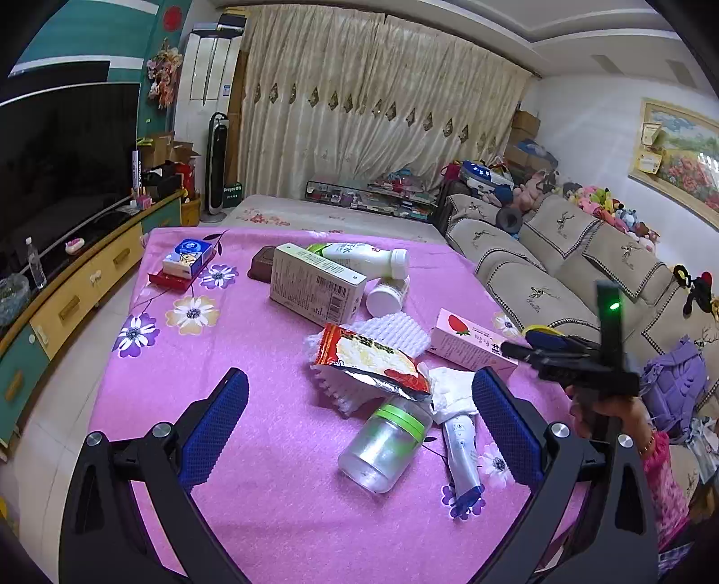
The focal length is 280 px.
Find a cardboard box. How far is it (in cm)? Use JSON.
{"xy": [323, 290], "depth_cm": 32.0}
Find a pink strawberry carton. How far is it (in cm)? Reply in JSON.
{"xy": [460, 341], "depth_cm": 32.1}
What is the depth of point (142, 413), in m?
0.19
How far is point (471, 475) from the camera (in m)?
0.18
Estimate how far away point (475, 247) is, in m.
1.78
